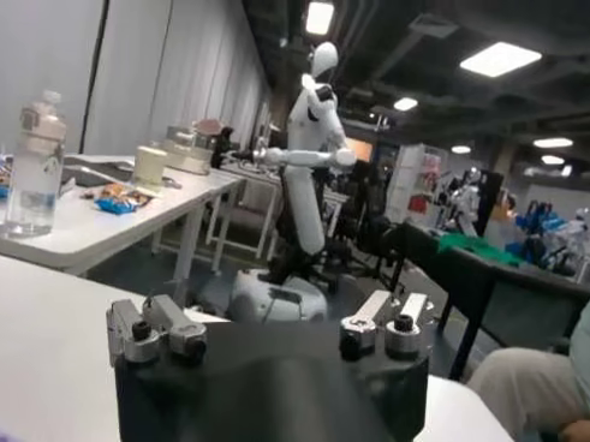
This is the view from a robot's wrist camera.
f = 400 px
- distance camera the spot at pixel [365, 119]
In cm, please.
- Roughly 770.2 cm.
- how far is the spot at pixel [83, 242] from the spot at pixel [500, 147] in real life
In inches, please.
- Roughly 318.5 in.
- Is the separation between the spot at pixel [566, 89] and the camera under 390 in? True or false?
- True.
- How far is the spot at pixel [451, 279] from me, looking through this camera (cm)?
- Roughly 223.3 cm.
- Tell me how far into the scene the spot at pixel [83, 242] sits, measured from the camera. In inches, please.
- Roughly 25.4 in.
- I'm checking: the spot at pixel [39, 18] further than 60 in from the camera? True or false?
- True.
